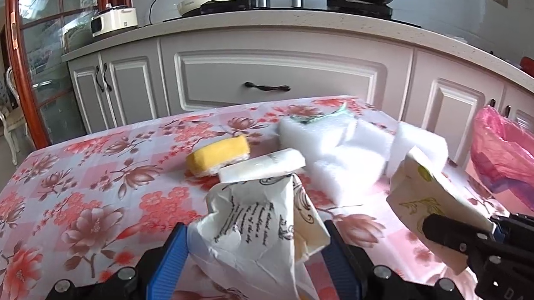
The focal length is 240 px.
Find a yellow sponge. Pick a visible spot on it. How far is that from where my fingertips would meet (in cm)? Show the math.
Where the fingertips would meet: pixel (254, 228), depth ≈ 13.1 cm
Yellow sponge: pixel (209, 159), depth ≈ 24.3 cm
Forward = object depth - fingertip depth = 24.3 - 13.1 = 11.2 cm
Right of the fingertips ≈ -4.6 cm
Down from the fingertips ≈ -4.2 cm
Straight-line distance = √(forward² + right² + down²) = √(11.2² + (-4.6)² + (-4.2)²) = 12.8 cm
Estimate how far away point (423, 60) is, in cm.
40.7
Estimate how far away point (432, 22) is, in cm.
68.0
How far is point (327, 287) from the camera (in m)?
0.16
